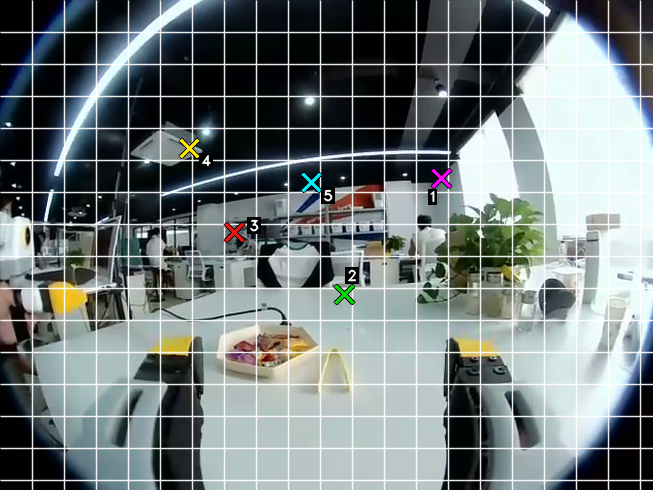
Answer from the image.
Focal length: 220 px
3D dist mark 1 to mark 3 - 5.4 meters
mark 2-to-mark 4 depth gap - 1.5 meters
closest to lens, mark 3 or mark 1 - mark 1
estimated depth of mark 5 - 5.3 meters
